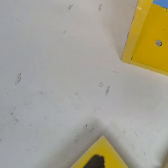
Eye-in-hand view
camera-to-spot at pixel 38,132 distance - 28.2 centimeters.
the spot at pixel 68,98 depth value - 29.1 centimeters.
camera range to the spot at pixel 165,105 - 28.2 centimeters.
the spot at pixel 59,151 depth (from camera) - 27.5 centimeters.
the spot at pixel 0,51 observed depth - 31.1 centimeters.
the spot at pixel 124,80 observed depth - 29.4 centimeters.
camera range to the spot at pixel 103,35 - 31.3 centimeters.
